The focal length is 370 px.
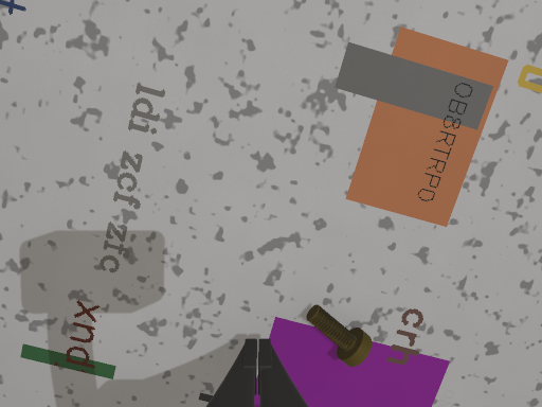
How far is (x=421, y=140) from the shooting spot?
14.6 cm

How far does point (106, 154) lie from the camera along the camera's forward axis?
145 millimetres

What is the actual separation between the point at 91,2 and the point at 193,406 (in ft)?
0.56

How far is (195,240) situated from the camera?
5.98 inches

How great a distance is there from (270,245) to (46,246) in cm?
9.3

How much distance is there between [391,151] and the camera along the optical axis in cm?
14.6

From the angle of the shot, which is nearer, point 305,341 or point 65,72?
point 65,72

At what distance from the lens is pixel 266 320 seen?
0.16 metres

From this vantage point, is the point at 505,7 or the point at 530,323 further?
the point at 530,323

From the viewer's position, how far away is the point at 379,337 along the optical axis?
0.16 metres

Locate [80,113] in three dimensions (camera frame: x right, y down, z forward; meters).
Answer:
(-0.074, -0.035, 0.142)

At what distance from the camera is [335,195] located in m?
0.15

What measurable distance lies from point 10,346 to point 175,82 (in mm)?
134

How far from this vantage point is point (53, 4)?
13.5 cm

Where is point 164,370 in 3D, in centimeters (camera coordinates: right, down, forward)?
(-4.7, 7.4, 16.2)

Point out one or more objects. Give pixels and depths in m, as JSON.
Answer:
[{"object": "bolt", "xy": [347, 340], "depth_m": 0.149}]

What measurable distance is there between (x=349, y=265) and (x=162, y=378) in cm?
9.7
